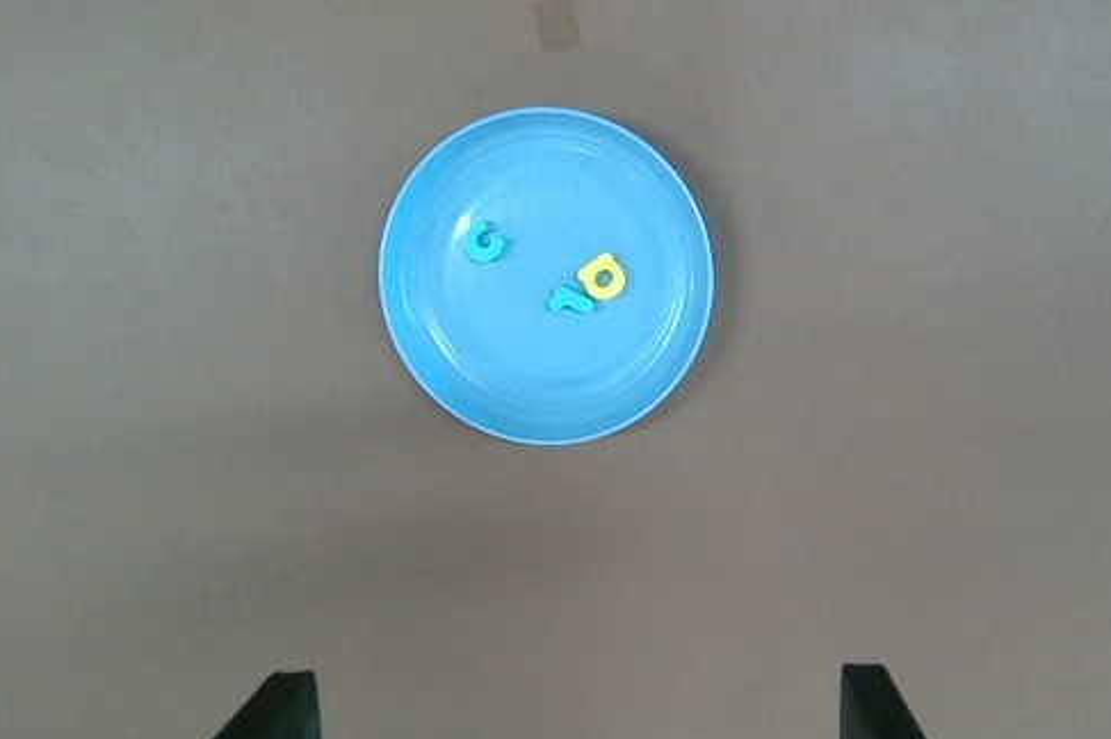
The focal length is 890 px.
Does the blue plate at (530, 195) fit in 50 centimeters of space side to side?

Yes.

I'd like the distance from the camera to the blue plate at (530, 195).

~52.8 centimeters.

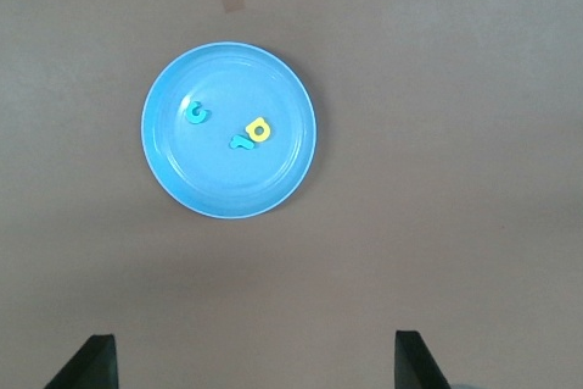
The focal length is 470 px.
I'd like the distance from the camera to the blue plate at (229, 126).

~54.5 centimeters.

